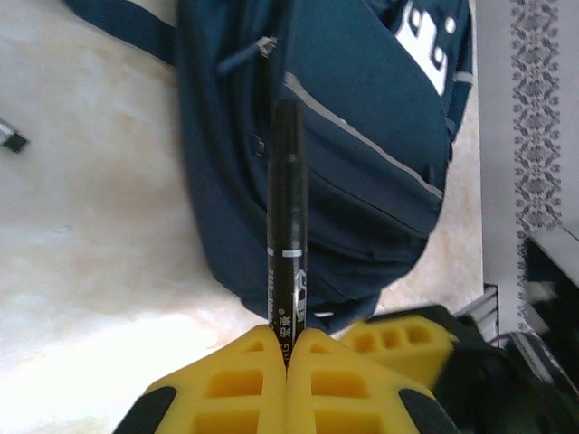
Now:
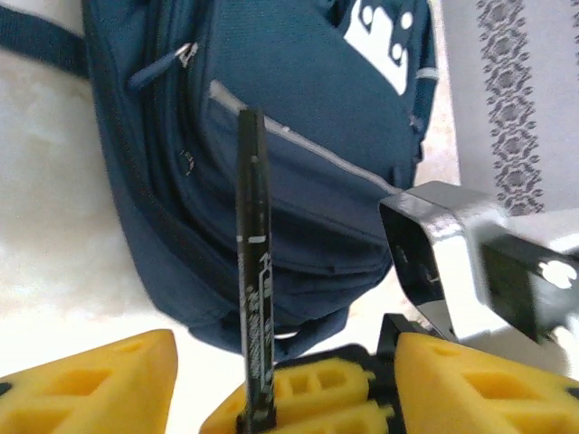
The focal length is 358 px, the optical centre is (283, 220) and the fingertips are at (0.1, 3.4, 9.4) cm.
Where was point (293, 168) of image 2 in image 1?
[347, 158]
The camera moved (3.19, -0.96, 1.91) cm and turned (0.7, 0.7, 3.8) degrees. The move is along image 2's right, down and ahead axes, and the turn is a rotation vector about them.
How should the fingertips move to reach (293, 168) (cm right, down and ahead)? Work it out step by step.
Same point in image 1: (347, 158)
Lens distortion: small
With the camera's turn undone = (347, 158) rotated by (-0.7, -0.7, -3.8) degrees = (338, 159)
Disparity in x = 338 - 293 = 45 px
Pixels from centre = 338 - 283 = 55 px
Depth = (focal length * move right - pixels from centre * move ahead) / disparity = (358 * 3.19 - 55 * 1.91) / 45 = (1142.02 - 105.05) / 45 = 1036.97 / 45 = 23.0 cm
Right of the camera = (x - centre x) * depth / focal length = (293 - 283) * 23.0 / 358 = 0.6 cm
Down from the camera = (y - centre y) * depth / focal length = (168 - 220) * 23.0 / 358 = -3.3 cm
Offset = (right, down, depth) - fingertips = (0.6, -3.3, 23.0) - (0.1, 3.4, 9.4) = (0.5, -6.7, 13.6) cm
Is that point where the fingertips would close? no
